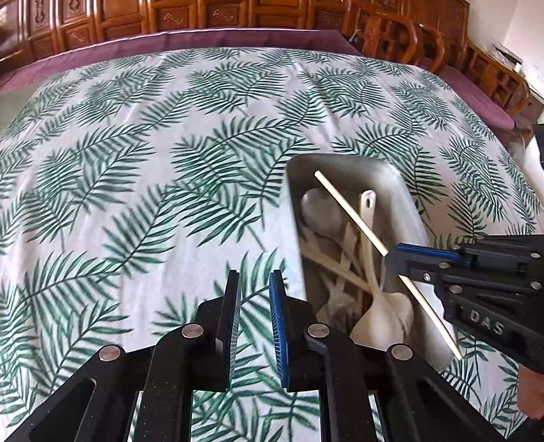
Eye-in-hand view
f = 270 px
- Work out how far point x=201, y=183 is from the camera's viewpoint. No need to be exact. Don't use digits.
- twenty-nine centimetres
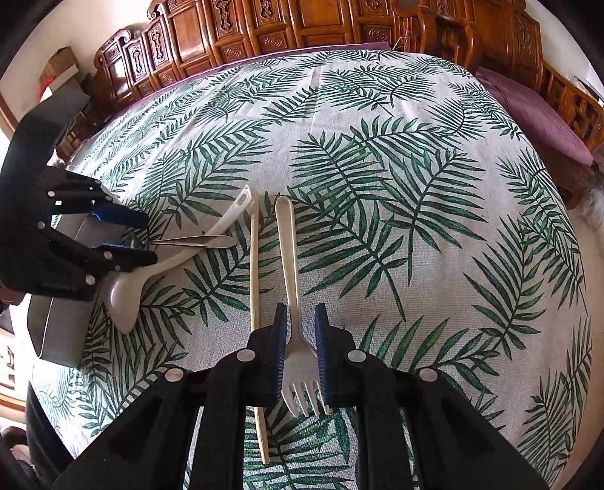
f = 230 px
- Work out how far point x=409, y=116 is from the camera's viewpoint. No need to be exact. Don't use digits.
- twenty-one centimetres
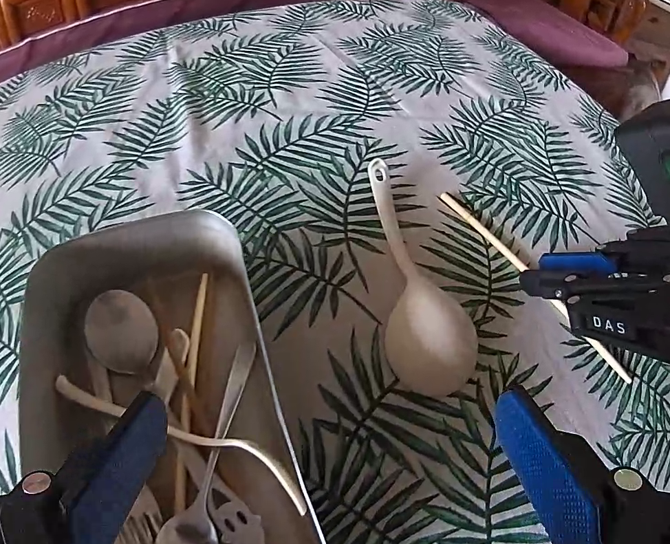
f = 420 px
- Work out how far point x=124, y=145 is from the camera's viewpoint. No need to be exact. Don't use digits.
- thirty-three centimetres
